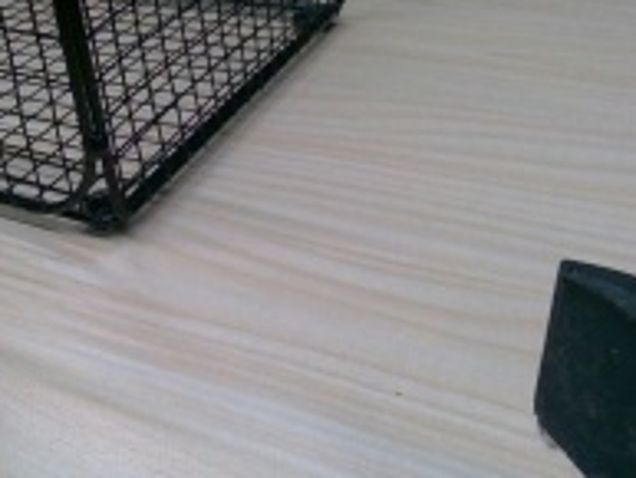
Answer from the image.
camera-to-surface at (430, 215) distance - 244 mm
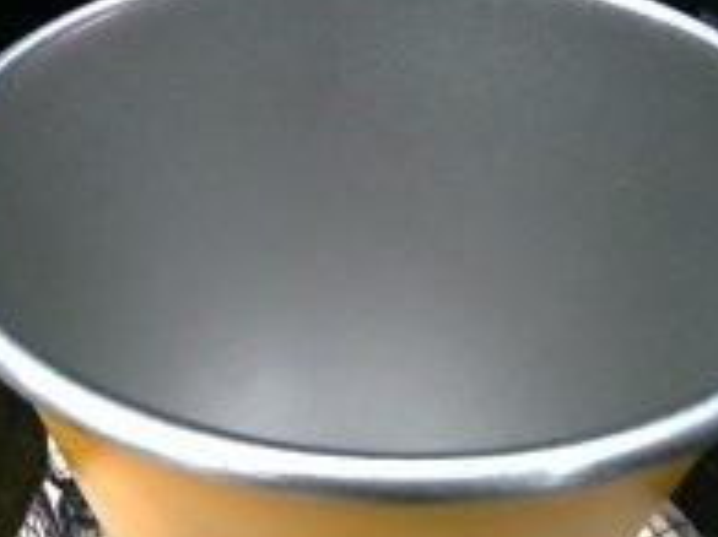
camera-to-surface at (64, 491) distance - 290 mm
